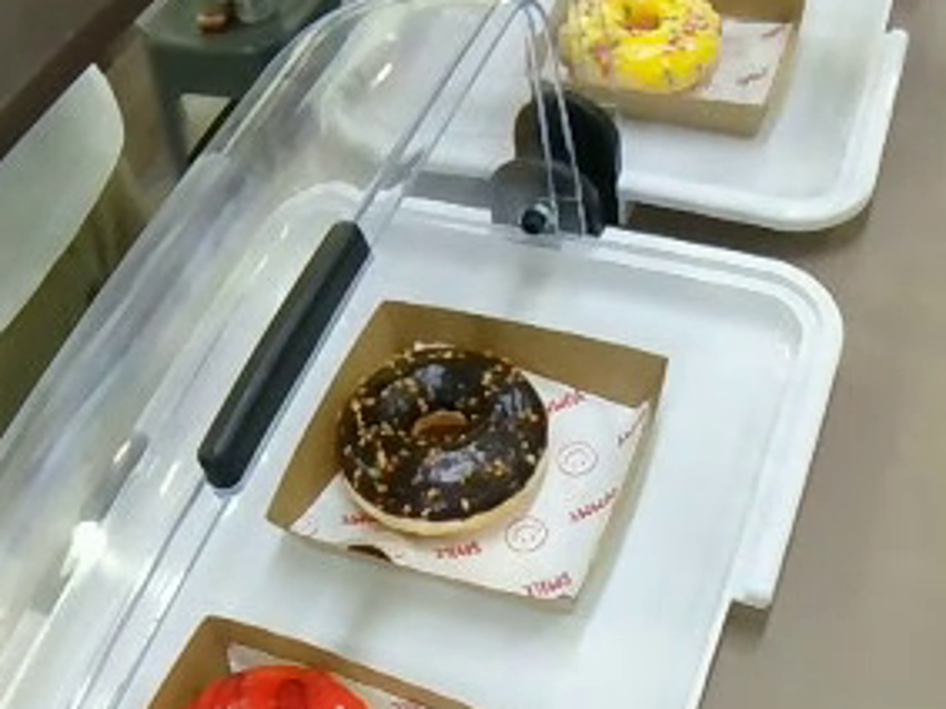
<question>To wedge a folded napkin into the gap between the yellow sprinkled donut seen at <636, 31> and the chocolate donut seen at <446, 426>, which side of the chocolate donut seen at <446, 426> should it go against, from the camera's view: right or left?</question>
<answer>Right</answer>
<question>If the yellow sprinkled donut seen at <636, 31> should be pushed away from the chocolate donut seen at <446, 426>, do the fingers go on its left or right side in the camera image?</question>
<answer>Left</answer>
